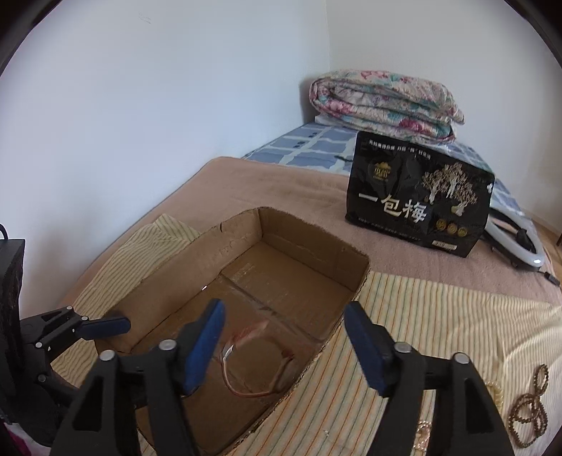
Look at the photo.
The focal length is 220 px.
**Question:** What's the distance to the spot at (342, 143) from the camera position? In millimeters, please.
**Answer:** 746 mm

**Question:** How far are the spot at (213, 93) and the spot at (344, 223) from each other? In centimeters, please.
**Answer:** 48.1 cm

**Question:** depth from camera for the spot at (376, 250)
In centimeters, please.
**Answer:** 30.3 cm

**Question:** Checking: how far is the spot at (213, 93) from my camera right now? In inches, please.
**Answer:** 19.6 in

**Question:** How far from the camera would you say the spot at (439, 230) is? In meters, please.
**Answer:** 0.275 m

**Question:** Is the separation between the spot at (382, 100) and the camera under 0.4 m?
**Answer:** no

